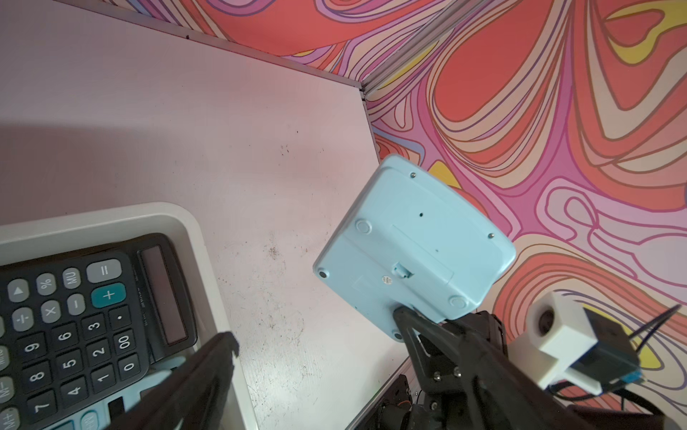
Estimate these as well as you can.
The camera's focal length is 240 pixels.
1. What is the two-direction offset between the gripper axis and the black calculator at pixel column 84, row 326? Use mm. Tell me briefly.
Move the gripper 230 mm left and 93 mm down.
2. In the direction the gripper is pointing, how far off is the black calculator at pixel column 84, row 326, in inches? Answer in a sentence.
The forward offset of the black calculator at pixel column 84, row 326 from the gripper's fingertips along the tool axis is 3.3 in.
